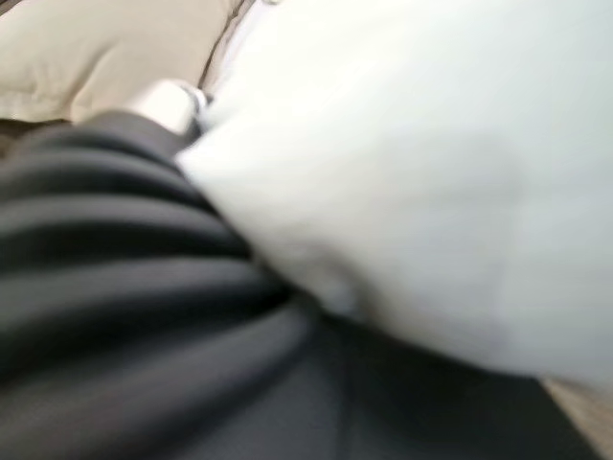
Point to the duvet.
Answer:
(402, 163)

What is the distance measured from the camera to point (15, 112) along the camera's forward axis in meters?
0.43

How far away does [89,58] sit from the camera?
415 millimetres

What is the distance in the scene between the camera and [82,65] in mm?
416

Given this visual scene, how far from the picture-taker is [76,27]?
16.01 inches

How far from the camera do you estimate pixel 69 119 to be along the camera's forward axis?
442 mm

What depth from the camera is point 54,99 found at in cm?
43.0

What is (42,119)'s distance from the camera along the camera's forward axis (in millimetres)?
442

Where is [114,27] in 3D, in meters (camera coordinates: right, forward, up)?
(-0.247, 0.417, 0.300)

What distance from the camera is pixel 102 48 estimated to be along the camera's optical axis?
0.42 metres
